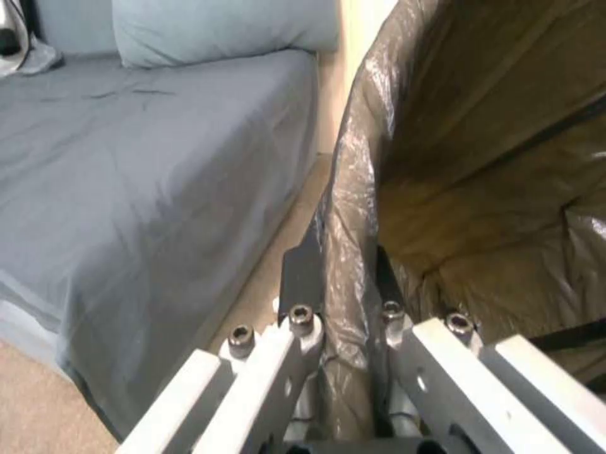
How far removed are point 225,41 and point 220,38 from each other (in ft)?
0.045

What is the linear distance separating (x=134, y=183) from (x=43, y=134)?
1.153 feet

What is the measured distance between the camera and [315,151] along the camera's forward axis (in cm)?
95.6

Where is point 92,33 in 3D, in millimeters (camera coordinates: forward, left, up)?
(1022, 701, 493)

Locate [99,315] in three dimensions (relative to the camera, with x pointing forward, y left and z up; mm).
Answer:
(345, 228, -70)

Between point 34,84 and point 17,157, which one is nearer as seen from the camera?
point 17,157

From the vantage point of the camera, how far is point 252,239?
24.26 inches

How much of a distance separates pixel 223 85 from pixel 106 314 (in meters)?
0.456

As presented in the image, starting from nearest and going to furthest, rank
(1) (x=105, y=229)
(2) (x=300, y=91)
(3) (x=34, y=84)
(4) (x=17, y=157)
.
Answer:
1. (1) (x=105, y=229)
2. (4) (x=17, y=157)
3. (2) (x=300, y=91)
4. (3) (x=34, y=84)

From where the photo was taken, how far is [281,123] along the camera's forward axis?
2.250 ft

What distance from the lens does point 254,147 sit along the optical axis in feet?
1.951

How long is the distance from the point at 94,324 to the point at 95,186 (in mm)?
177

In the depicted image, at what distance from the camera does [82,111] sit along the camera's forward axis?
2.263ft

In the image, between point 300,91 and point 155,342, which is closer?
point 155,342

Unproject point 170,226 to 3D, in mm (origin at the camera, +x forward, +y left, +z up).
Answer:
(428, 183, 6)

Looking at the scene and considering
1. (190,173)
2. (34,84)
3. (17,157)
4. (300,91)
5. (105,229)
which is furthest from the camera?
(34,84)

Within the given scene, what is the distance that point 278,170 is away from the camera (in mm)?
683

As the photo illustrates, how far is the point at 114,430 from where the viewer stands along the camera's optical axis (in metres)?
0.379

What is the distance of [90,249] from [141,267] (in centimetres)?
5.8

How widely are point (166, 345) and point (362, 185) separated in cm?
41.2

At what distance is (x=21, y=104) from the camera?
78.8 cm

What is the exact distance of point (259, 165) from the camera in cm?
61.5

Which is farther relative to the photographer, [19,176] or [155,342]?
[19,176]
